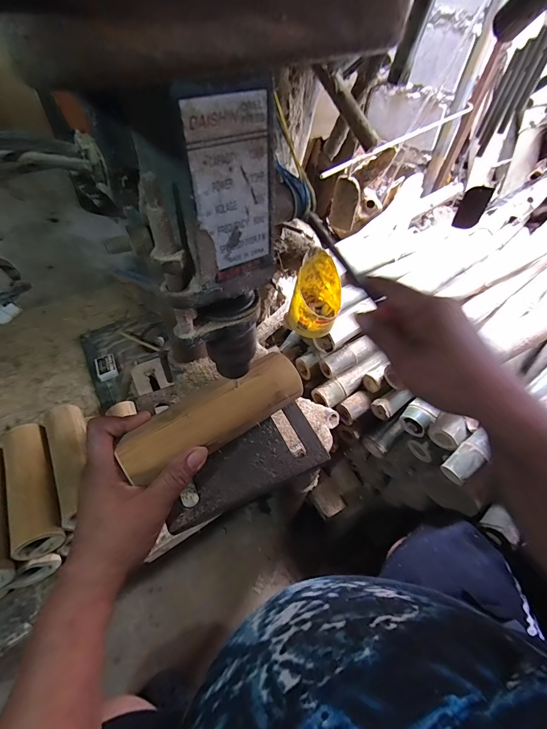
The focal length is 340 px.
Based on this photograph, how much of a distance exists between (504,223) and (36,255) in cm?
166.4

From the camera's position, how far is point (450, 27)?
1.361 metres

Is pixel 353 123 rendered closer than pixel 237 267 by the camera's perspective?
No

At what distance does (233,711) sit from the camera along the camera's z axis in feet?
0.945

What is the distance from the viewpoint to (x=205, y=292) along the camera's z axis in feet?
0.656

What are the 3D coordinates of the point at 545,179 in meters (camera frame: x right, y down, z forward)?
(1.146, -0.781, 1.435)

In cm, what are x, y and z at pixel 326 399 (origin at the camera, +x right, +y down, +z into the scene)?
(11.7, 7.9, 75.7)

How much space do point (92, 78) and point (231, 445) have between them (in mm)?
295

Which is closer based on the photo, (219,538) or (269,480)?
(269,480)

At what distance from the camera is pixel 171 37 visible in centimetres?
9.4

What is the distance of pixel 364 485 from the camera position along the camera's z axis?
0.909m

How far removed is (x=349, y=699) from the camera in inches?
10.12

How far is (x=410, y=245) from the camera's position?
52.57 inches

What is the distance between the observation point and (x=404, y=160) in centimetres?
169.0

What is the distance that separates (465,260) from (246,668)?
142.0cm

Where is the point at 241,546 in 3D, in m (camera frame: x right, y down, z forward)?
(-0.091, 0.519, 0.971)

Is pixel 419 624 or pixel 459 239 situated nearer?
pixel 419 624

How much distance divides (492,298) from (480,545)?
0.669 m

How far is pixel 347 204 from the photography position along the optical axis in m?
0.685

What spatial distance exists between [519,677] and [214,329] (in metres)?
0.332

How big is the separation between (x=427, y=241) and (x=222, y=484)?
4.351 ft

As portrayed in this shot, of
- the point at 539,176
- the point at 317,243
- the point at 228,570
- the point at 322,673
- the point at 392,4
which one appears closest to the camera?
the point at 392,4

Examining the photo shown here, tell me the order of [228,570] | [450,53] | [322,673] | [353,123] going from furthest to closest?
[450,53], [228,570], [353,123], [322,673]
